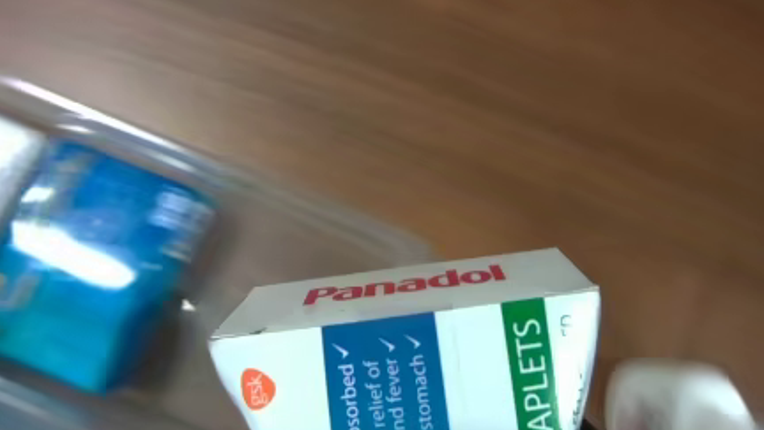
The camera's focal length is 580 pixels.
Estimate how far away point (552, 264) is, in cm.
8.6
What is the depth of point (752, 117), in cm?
35.6
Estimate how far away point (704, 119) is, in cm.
35.5
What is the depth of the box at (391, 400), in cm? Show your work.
True size: about 4.3 cm
Edges: (240, 408), (586, 392)
Size in the image = sqrt((586 - 240)^2 + (408 - 392)^2) = 346 px
Depth = focal length * true size / size in the image = 580 * 4.3 / 346 = 7.2 cm
